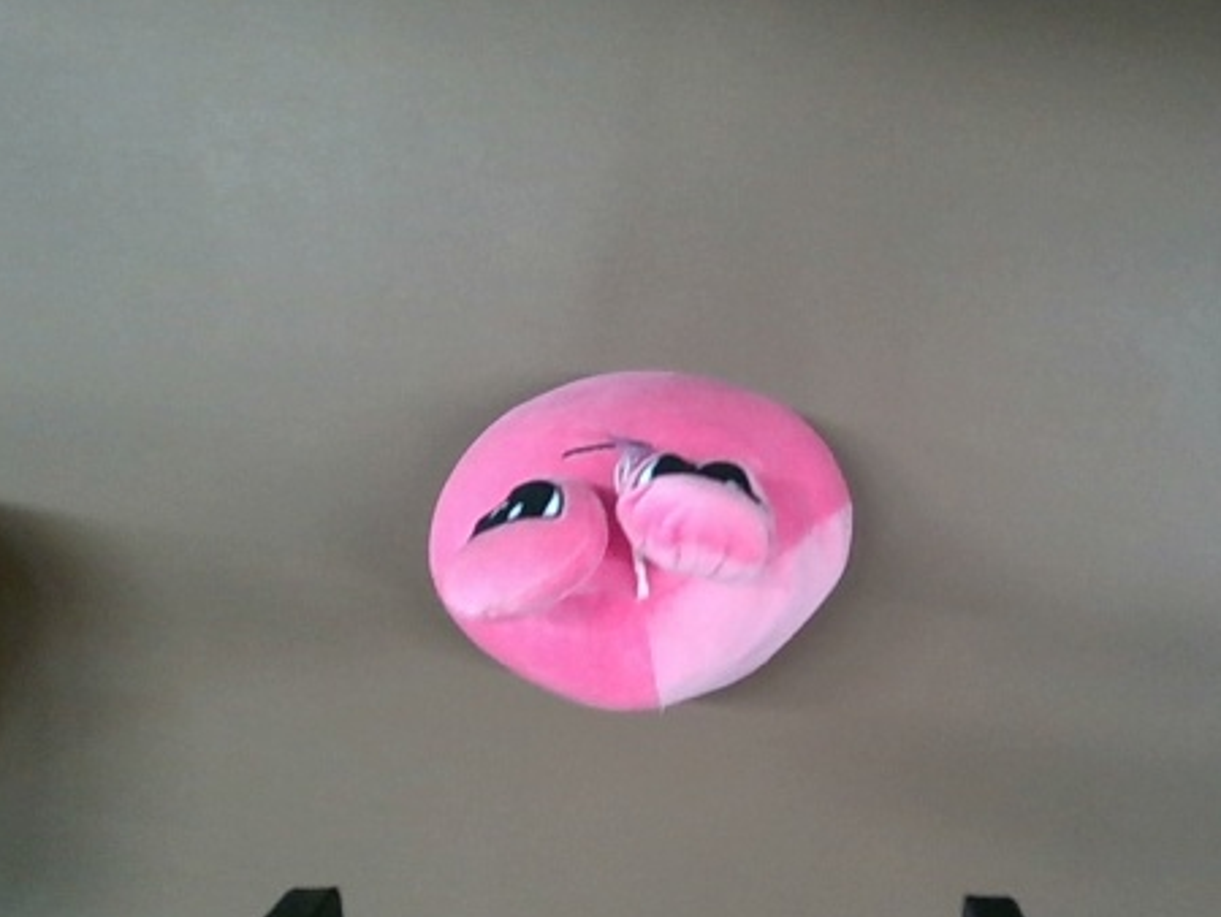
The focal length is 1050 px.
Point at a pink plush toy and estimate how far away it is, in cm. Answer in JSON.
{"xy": [638, 533], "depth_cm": 36.0}
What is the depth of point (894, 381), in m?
0.529
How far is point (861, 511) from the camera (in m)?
0.541
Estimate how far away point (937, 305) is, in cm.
52.1
